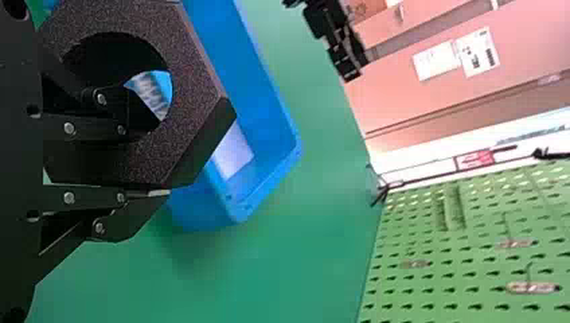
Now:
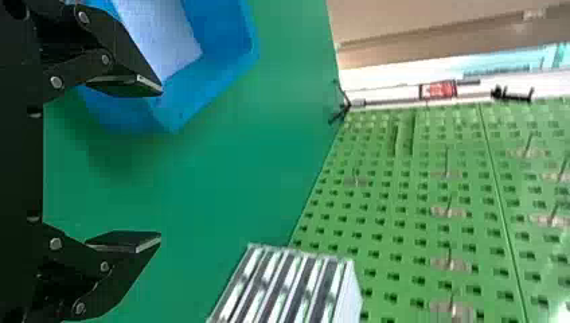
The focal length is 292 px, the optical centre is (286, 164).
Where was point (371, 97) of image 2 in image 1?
[408, 176]
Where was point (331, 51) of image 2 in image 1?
[360, 140]
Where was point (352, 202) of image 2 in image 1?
[414, 287]
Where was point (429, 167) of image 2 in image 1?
[490, 239]
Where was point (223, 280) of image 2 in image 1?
out of view
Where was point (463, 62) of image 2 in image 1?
[492, 131]
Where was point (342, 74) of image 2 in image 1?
[373, 159]
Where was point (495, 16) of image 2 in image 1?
[510, 87]
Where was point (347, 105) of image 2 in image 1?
[385, 187]
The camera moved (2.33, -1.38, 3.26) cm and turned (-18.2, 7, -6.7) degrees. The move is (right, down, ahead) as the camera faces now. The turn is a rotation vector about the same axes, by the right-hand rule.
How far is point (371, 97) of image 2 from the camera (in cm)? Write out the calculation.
Match in image 1: (408, 176)
Lens distortion: small
With the camera's turn undone = (408, 176) rotated by (18.2, -7, 6.7) degrees = (374, 95)
Parallax in x = 374 - 371 = 3 px, too small to triangulate
Estimated depth ≈ 161.2 cm
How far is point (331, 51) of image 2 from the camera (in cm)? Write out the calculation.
Match in image 1: (360, 140)
Lens distortion: small
With the camera's turn undone = (360, 140) rotated by (18.2, -7, 6.7) degrees = (335, 50)
Parallax in x = 335 - 331 = 4 px, too small to triangulate
Estimated depth ≈ 109.9 cm
